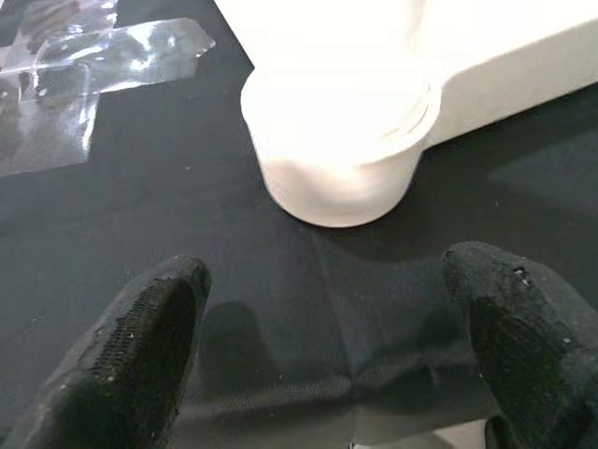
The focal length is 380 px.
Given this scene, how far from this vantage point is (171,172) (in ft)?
0.508

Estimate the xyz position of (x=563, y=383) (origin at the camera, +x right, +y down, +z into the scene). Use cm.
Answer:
(4.0, 2.4, 5.8)

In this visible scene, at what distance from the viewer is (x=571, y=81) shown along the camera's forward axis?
0.155 metres

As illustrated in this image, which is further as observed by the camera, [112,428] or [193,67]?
[193,67]

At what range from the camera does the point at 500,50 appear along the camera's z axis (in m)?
0.126

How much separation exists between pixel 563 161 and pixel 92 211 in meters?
0.184

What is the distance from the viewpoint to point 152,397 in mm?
67

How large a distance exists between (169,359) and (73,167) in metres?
0.123

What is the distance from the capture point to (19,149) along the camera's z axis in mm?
169

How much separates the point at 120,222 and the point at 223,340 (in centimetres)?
6.3

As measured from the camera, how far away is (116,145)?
0.547 feet

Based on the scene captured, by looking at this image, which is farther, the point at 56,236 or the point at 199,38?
the point at 199,38

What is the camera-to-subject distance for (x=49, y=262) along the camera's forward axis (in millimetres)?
134

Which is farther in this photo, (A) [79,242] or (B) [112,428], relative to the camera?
(A) [79,242]

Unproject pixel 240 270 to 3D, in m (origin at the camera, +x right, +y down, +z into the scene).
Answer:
(-0.021, 0.015, 0.130)

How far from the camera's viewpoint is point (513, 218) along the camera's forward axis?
0.444 ft

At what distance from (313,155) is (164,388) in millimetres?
67
